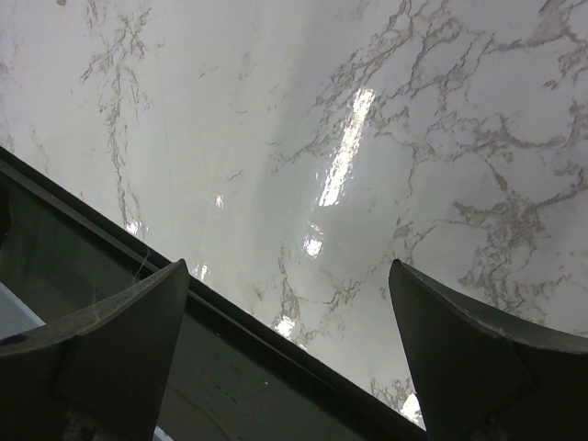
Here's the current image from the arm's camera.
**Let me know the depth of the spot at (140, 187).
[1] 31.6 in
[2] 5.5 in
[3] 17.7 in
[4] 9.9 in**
4

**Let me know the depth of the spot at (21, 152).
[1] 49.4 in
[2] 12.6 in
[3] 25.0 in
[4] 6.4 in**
2

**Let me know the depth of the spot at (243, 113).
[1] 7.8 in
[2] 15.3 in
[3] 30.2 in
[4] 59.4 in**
1

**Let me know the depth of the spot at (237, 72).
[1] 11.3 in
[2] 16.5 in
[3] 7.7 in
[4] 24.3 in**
3

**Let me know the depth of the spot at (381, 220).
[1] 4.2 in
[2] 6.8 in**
2

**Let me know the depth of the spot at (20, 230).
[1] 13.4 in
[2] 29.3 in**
1

